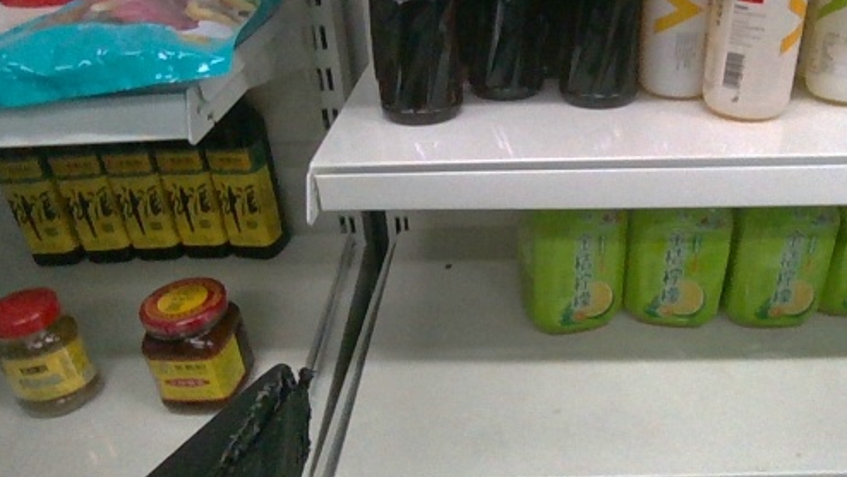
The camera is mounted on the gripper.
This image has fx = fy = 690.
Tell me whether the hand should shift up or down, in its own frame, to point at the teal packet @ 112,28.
down

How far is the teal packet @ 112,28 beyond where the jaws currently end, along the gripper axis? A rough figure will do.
14 inches

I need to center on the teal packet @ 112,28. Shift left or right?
left

